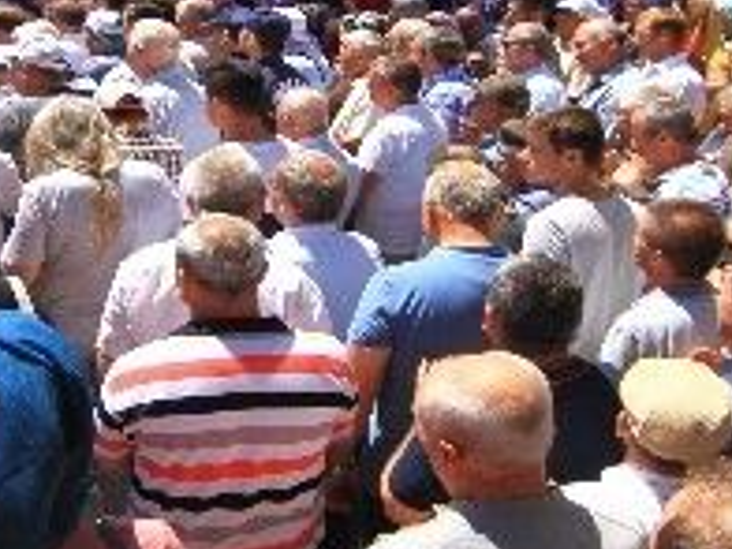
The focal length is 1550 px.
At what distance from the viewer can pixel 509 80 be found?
666cm

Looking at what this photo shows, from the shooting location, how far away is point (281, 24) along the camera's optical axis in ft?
27.1

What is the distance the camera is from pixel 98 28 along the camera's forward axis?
27.6 feet

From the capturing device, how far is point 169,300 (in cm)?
414

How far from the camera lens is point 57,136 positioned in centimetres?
474

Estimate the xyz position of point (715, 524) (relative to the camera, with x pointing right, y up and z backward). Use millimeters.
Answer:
(460, -328, -2110)

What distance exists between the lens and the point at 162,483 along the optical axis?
355 cm

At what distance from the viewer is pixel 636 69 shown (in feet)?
25.4

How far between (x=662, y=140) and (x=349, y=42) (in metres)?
2.51

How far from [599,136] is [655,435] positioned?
1.95 metres

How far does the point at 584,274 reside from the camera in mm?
4866

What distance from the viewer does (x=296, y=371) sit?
11.8ft

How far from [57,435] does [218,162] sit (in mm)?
1927

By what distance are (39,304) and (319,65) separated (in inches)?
168

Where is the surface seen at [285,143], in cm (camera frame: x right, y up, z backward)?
(-30, 49, -577)

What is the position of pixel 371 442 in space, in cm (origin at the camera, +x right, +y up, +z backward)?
(1, -45, -426)

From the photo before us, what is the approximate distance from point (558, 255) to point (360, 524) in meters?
1.05

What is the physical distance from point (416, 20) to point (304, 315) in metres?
4.55
